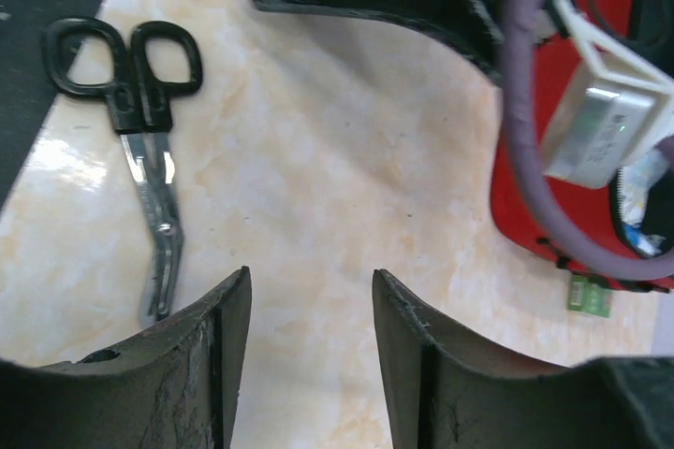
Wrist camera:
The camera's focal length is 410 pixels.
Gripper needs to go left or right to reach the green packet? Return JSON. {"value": "right"}
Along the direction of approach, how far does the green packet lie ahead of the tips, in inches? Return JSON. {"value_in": 4.9}
